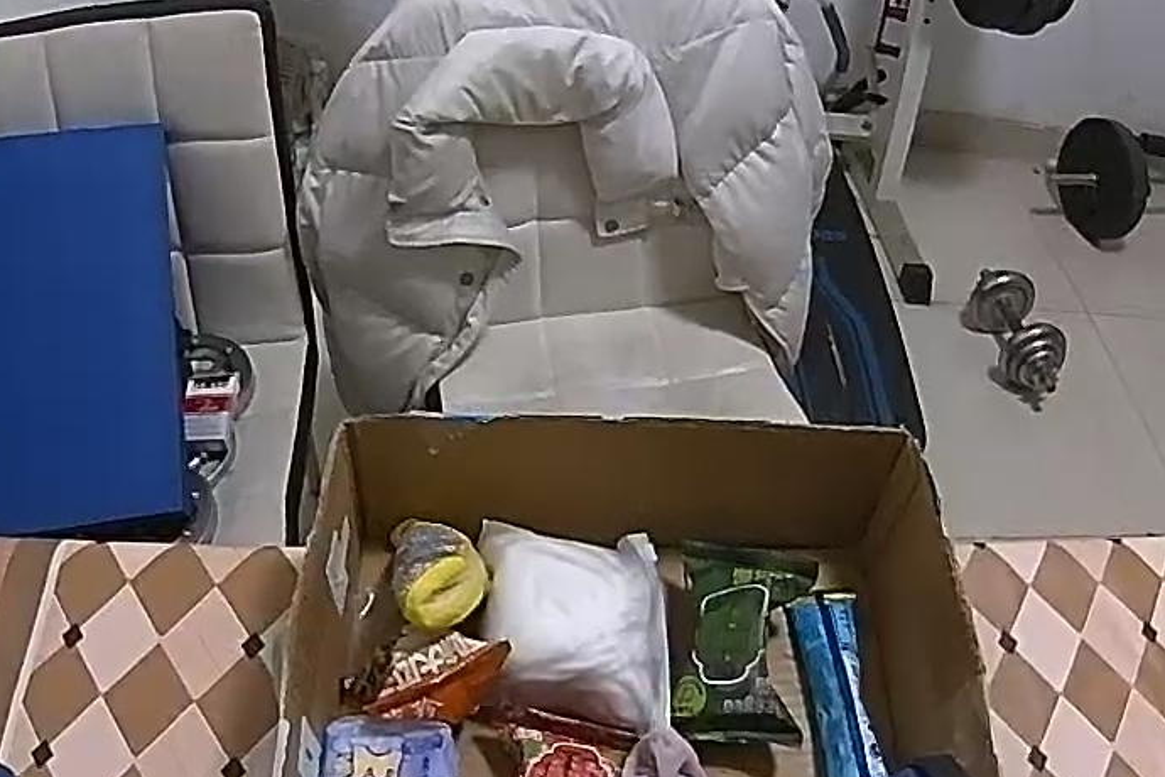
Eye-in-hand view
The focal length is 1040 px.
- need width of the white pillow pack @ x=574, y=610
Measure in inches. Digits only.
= 3.9
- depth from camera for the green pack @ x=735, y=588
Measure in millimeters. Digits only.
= 547
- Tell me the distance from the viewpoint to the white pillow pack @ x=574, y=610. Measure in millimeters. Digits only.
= 533
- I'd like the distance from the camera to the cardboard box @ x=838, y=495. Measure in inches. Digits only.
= 22.8
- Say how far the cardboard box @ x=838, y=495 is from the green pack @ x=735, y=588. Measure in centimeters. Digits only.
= 9.3
